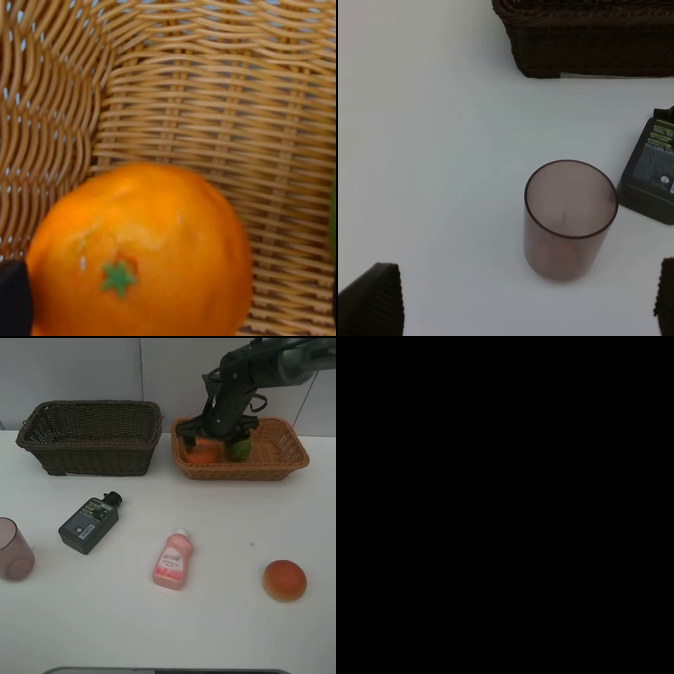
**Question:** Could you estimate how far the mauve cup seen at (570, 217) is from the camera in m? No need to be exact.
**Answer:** 0.36 m

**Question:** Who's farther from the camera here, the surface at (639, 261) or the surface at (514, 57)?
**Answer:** The surface at (514, 57)

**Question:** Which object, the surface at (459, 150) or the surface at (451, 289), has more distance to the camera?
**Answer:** The surface at (459, 150)

